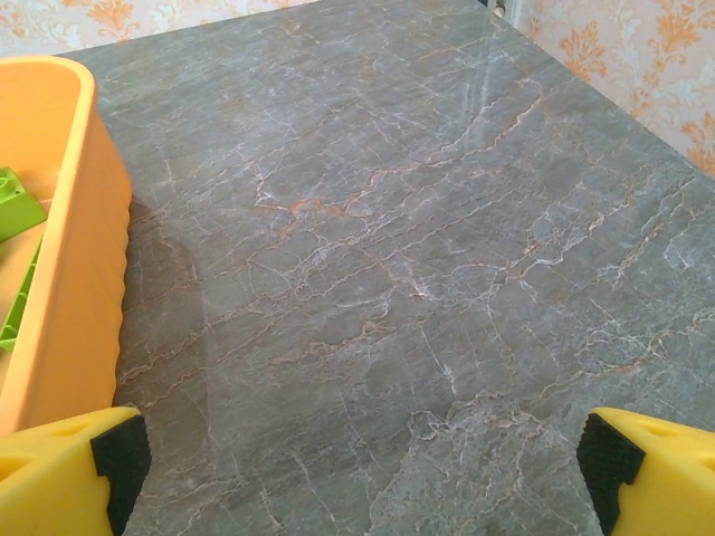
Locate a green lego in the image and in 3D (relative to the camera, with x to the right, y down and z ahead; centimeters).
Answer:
(17,201), at (-17.2, -3.1, 21.5)

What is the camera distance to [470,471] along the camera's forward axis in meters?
0.145

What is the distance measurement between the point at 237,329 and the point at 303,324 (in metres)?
0.028

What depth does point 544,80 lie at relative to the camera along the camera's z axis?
0.291m

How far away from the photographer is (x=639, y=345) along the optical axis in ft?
0.554

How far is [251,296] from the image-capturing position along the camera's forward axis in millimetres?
195

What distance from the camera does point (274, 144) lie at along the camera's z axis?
0.265 metres

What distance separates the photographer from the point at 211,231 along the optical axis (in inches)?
8.75

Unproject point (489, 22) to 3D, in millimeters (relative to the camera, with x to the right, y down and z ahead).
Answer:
(103, -195, 349)

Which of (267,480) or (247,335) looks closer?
(267,480)

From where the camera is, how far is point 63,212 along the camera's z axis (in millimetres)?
139

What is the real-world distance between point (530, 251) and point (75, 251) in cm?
18.3

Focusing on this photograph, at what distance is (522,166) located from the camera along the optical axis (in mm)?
239

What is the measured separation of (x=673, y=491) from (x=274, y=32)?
1.285ft

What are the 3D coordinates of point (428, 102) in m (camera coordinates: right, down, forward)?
(0.043, -0.105, 0.283)

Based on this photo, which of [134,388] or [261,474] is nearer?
[261,474]

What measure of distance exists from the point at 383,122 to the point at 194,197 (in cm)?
12.2

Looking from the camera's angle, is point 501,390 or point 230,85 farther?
point 230,85

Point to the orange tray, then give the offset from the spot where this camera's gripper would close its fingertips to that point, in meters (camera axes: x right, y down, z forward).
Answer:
(78, 258), offset (-0.096, -0.037, 0.053)
